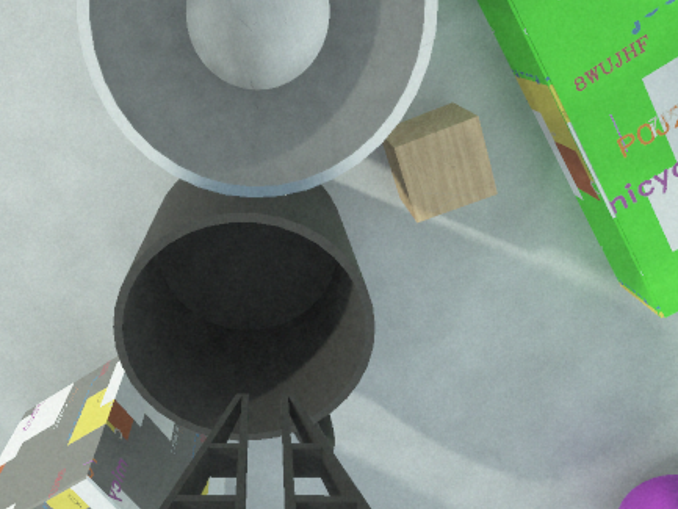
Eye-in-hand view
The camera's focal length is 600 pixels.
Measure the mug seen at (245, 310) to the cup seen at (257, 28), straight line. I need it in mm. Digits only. 121
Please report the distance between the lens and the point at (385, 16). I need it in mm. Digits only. 173
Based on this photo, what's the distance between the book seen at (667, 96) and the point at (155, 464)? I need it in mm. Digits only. 238
